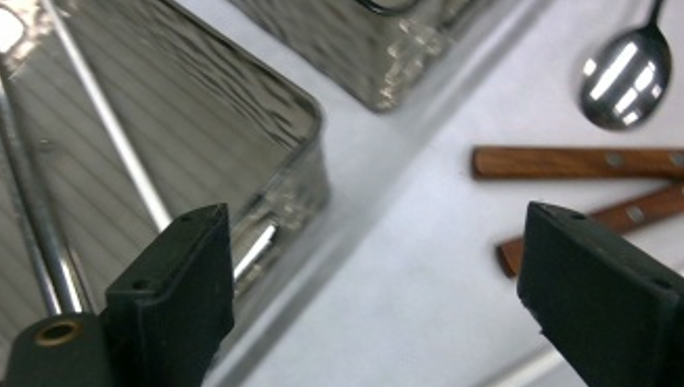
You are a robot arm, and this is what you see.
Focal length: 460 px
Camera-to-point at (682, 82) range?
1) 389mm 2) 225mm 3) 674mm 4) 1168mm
2
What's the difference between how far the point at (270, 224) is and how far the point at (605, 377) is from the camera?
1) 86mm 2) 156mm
1
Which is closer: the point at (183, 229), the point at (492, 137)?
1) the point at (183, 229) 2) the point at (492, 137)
1
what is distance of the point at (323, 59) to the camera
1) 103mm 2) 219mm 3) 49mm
2
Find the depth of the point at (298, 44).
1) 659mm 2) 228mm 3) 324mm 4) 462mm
2
